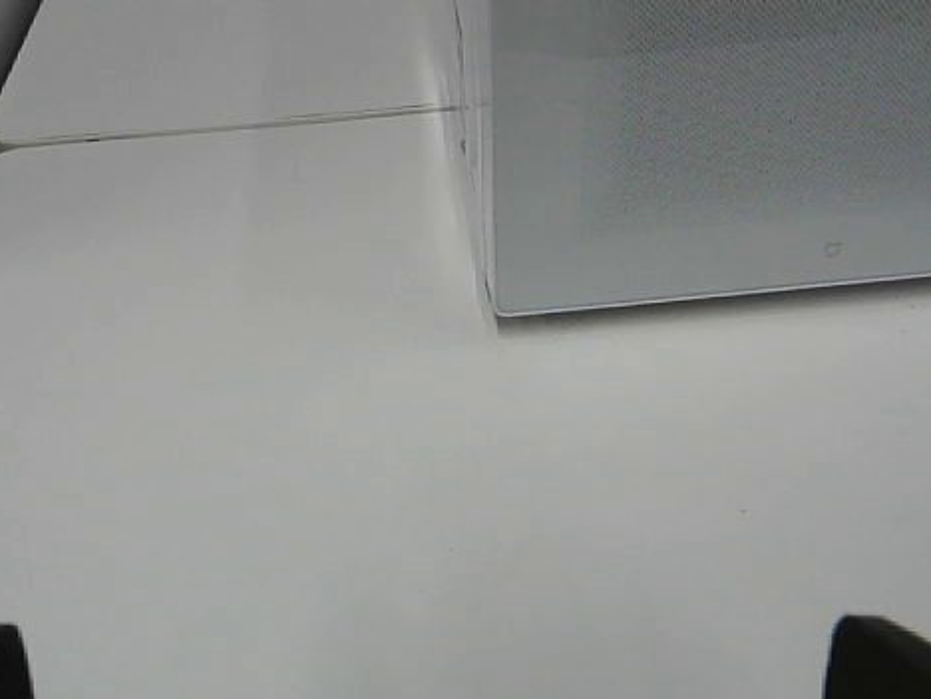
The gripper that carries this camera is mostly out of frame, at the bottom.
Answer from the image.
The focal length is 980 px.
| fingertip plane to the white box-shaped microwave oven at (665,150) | 353 millimeters |
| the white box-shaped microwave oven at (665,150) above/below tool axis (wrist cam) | up: 35 millimeters |
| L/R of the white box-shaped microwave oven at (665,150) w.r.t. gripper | right |
